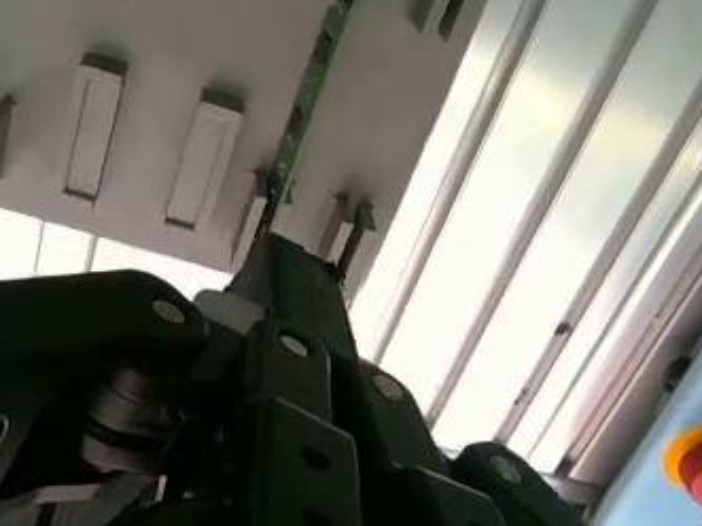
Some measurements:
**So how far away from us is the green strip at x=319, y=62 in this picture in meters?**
Estimated at 0.327 meters.

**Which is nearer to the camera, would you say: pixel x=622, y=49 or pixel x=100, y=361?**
The closer one is pixel x=100, y=361.

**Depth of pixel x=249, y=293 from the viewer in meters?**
Depth: 0.156 meters.

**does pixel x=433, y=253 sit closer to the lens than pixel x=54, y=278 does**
nope

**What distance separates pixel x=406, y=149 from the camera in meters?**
It's 0.351 meters away.

